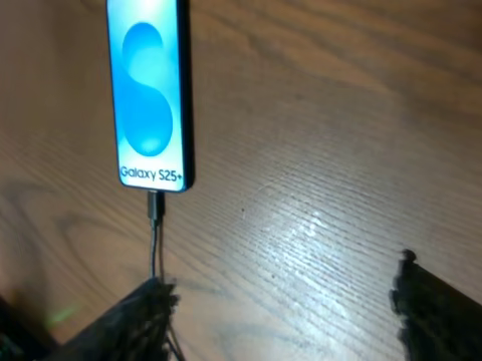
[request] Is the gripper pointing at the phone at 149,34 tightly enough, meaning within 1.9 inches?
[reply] No.
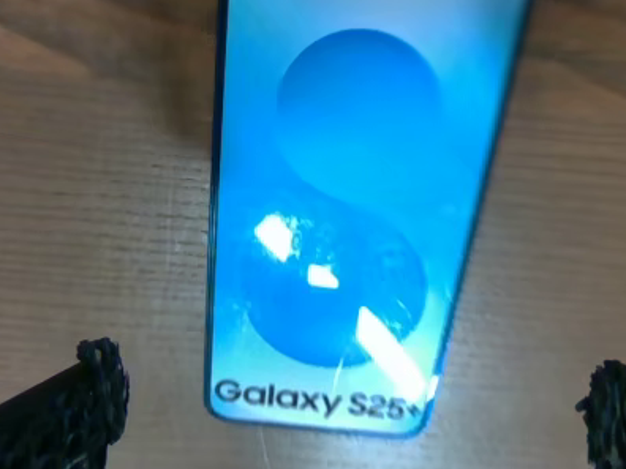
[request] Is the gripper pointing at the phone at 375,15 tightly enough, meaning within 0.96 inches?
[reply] No.
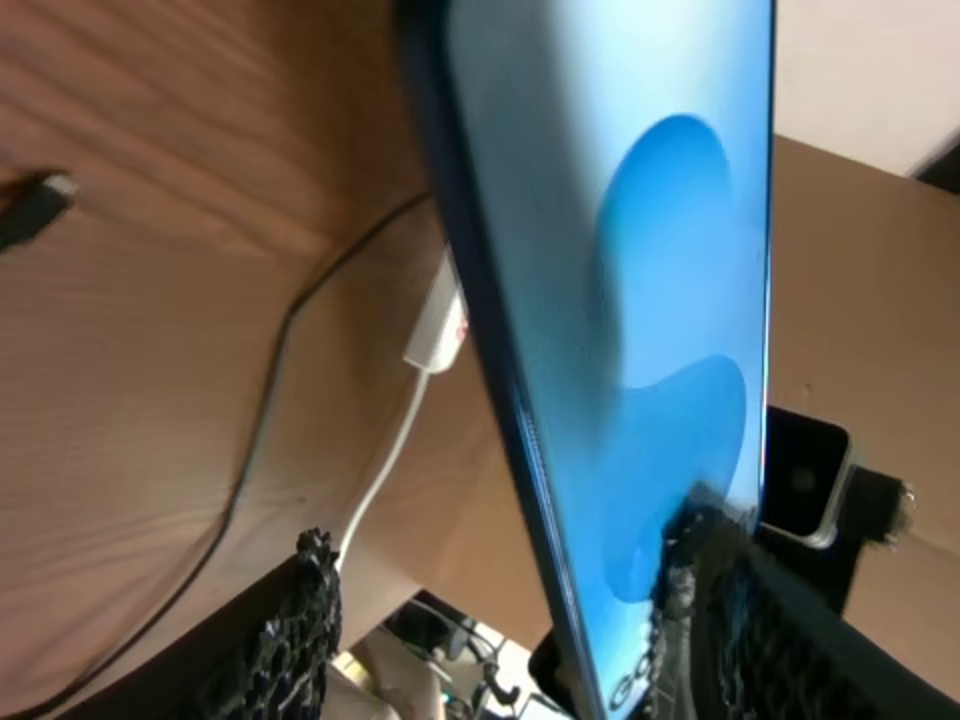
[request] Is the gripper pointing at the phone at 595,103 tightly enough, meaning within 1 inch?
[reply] No.
